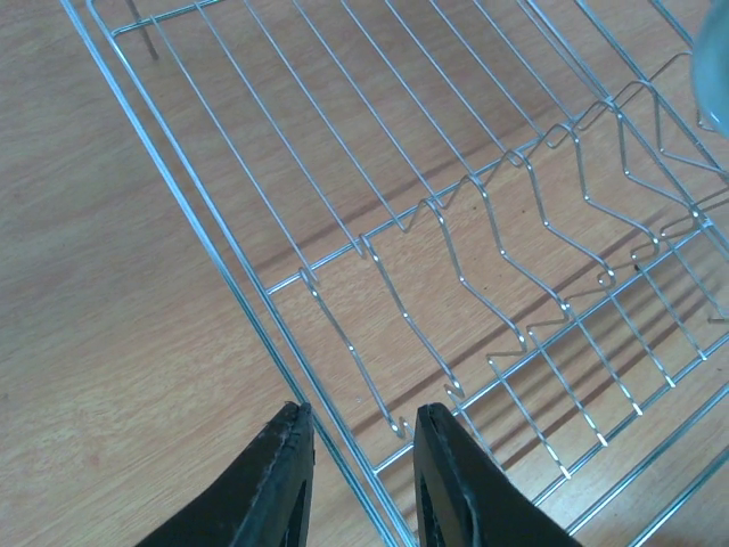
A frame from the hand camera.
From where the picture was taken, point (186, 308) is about 10 inches away.
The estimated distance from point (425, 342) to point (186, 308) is 6 inches.
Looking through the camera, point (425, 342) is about 11 inches away.
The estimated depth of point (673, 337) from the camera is 12 inches.
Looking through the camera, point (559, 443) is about 11 inches away.
